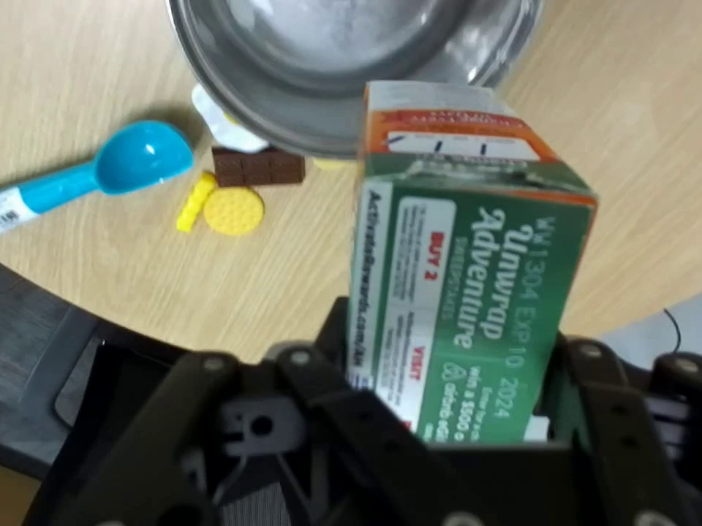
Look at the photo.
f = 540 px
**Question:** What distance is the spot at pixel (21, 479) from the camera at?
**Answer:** 191.9 cm

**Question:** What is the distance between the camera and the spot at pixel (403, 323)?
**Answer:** 12.4 cm

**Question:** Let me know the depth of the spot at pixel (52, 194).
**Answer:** 36.8 cm

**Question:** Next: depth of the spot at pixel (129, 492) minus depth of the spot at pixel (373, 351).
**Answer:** -4.6 cm

